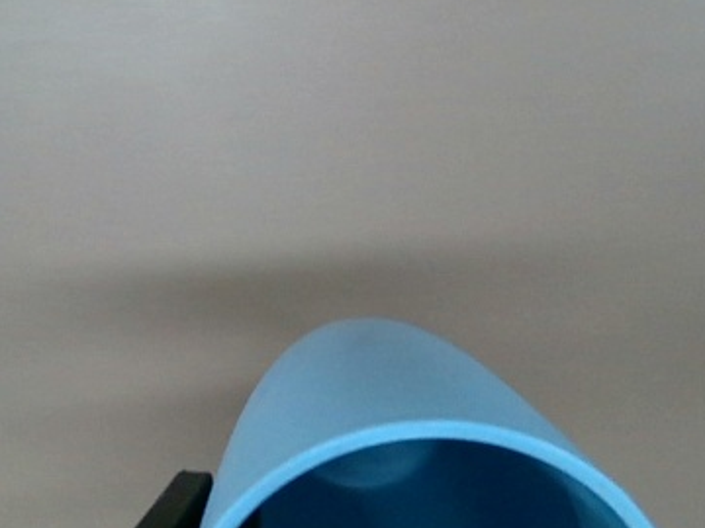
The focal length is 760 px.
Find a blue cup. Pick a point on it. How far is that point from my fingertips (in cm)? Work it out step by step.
Where the fingertips would meet: pixel (207, 513), depth ≈ 16.4 cm
Blue cup: pixel (390, 493), depth ≈ 23.7 cm
Ahead = object depth - fingertip depth = 23.7 - 16.4 = 7.3 cm
Right of the fingertips ≈ 5.3 cm
Down from the fingertips ≈ 2.1 cm
Distance = √(ahead² + right² + down²) = √(7.3² + 5.3² + 2.1²) = 9.3 cm
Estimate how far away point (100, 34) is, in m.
0.330
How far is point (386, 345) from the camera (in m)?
0.189
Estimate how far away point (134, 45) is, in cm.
33.2
